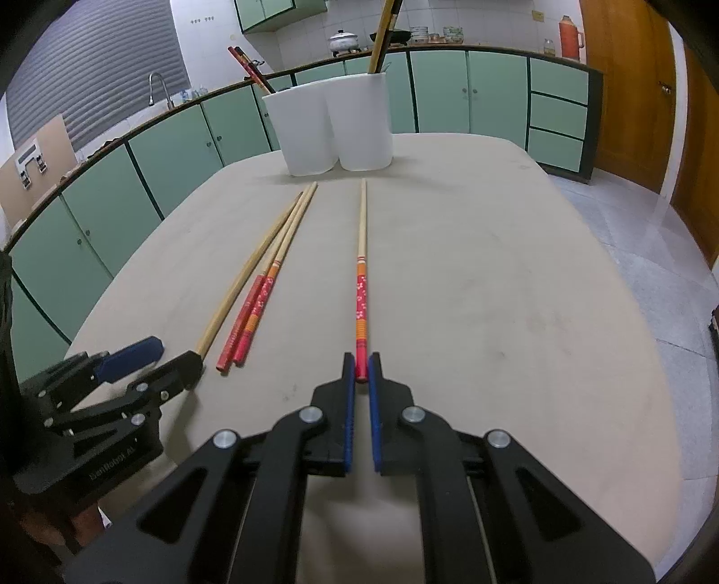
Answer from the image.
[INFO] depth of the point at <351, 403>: 87 mm.
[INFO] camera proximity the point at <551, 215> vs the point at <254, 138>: The point at <551, 215>.
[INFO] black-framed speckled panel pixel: Not in frame.
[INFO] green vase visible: Nope.
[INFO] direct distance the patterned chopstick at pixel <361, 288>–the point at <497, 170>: 250 mm.
